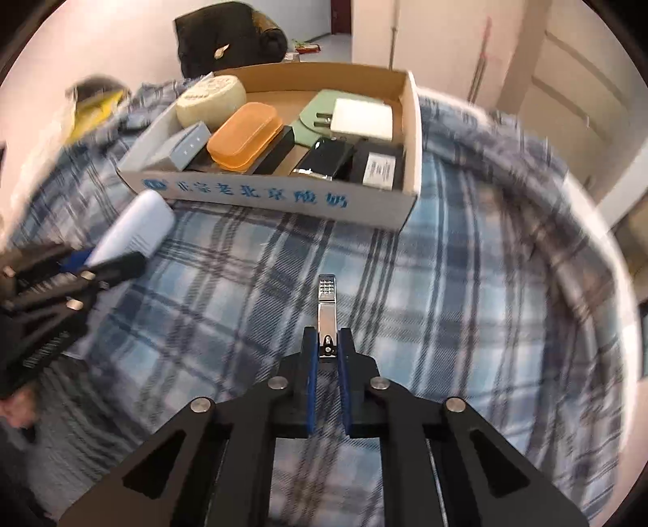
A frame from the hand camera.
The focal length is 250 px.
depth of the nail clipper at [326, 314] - 132mm
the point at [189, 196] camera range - 170mm
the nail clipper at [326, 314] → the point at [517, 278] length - 137mm
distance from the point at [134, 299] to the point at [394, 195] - 187mm
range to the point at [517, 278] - 137mm
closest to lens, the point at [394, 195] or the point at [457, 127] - the point at [394, 195]
